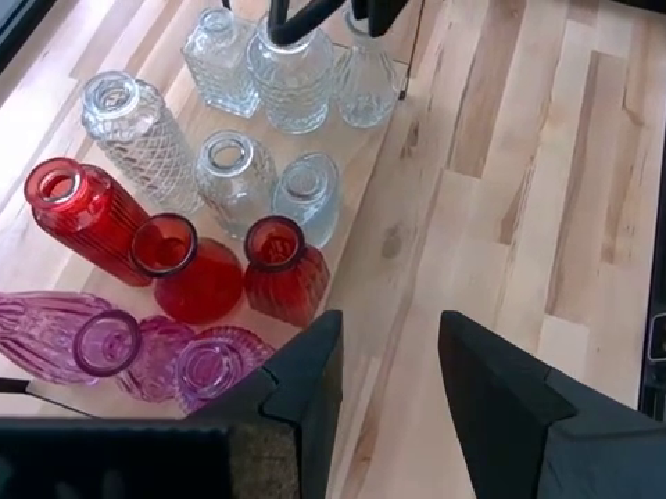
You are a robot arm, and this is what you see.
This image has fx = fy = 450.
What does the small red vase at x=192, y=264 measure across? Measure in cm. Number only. 5.9
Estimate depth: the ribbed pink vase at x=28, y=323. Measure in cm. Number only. 27.4
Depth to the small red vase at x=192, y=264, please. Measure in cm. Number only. 28.6
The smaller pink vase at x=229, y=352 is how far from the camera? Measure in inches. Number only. 9.8
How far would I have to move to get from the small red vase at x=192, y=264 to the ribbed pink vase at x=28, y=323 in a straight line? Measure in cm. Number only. 10.4
